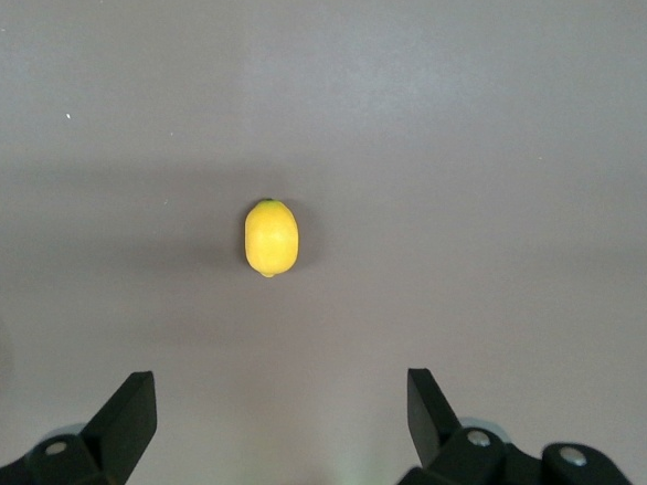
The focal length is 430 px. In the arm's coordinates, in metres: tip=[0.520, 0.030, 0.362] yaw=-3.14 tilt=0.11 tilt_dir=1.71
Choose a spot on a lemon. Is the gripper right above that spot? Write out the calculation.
Lemon: pixel (271, 225)
Where the gripper would land: (292, 203)
Offset right in the picture ~ -0.023 m
Offset up in the picture ~ -0.014 m
Picture right, in the arm's axes = (cos(yaw), sin(yaw)) = (cos(-3.14), sin(-3.14)) = (-1.000, -0.002)
Picture up, in the arm's axes = (-sin(yaw), cos(yaw)) = (0.002, -1.000)
Move = offset right * picture right + offset up * picture up = -0.023 * (-1.000, -0.002) + (-0.014) * (0.002, -1.000) = (0.023, 0.014) m
Target = tip + move = (0.520, 0.030) + (0.023, 0.014) = (0.543, 0.044) m
Distance to move = sqrt(0.023**2 + 0.014**2) = 0.027 m
Lined up (within 0.02 m)? 0.027 >= 0.02, so no
